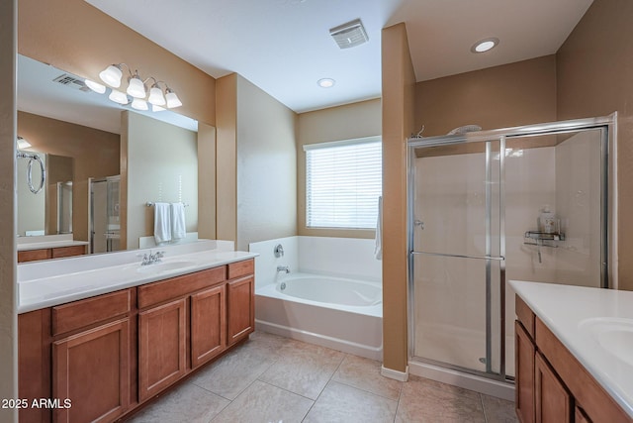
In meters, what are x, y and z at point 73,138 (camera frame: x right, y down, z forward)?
(-1.64, -0.49, 1.72)

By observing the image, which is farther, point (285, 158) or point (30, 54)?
point (285, 158)

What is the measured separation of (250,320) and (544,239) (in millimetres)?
2592

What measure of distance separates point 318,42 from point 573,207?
227 cm

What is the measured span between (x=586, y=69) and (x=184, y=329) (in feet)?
10.5

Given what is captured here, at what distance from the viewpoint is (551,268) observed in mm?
2062

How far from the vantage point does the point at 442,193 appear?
225 cm

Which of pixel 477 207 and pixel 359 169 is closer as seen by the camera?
pixel 477 207

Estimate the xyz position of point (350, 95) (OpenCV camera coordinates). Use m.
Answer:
(0.40, -1.37, 3.01)

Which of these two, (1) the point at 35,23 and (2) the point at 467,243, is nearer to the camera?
(1) the point at 35,23

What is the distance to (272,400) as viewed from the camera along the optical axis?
5.36ft

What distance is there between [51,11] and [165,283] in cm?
176

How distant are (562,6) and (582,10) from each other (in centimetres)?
15

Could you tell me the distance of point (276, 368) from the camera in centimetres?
197

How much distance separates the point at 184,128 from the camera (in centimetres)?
242

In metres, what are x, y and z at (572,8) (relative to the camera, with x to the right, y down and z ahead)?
(1.66, -1.32, 1.65)

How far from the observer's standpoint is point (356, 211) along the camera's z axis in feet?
10.5

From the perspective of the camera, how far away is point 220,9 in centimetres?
172

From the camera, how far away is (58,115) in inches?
64.6

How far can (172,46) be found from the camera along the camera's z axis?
2.11 metres

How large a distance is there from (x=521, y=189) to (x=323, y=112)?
7.69 ft

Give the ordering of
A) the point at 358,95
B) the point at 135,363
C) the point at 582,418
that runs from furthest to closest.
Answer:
the point at 358,95 > the point at 135,363 > the point at 582,418

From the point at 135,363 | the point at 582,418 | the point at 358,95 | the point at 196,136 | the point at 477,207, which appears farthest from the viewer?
the point at 358,95
